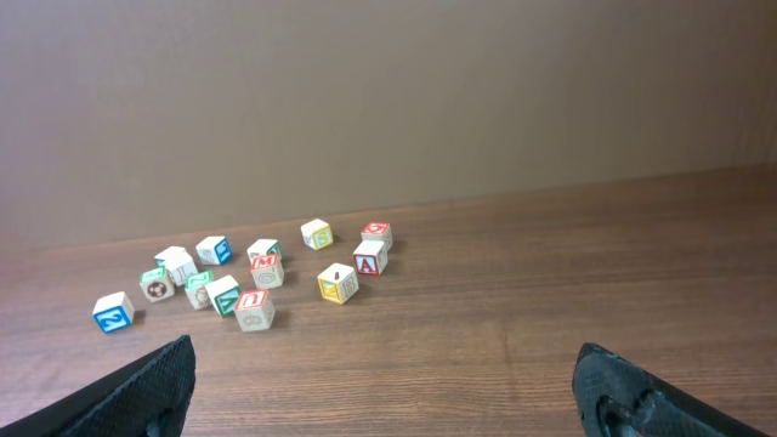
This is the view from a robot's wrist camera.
right of the claw: the white cube seen at (255, 308)? Return a boolean.
False
gripper has to go right for the green-faced cube seen at (222, 289)? Return a boolean.
False
